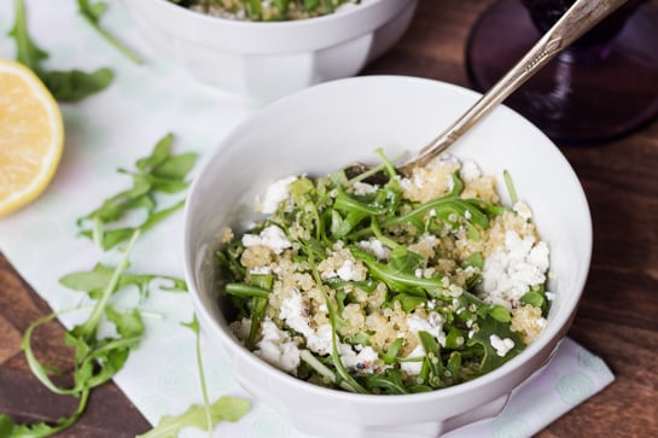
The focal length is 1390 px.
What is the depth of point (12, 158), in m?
0.591
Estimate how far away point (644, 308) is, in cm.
54.9
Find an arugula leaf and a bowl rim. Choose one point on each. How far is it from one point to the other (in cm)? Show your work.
Arugula leaf: pixel (124, 280), depth: about 56.0 cm
Bowl rim: pixel (423, 397), depth: about 45.4 cm
Difference in the image plane: about 11.7 cm
Depth difference = 56.0 - 45.4 = 10.6 cm
Distance = sqrt(difference in the image plane^2 + depth difference^2) = sqrt(11.7^2 + 10.6^2) = 15.8 cm
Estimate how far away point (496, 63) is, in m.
0.647
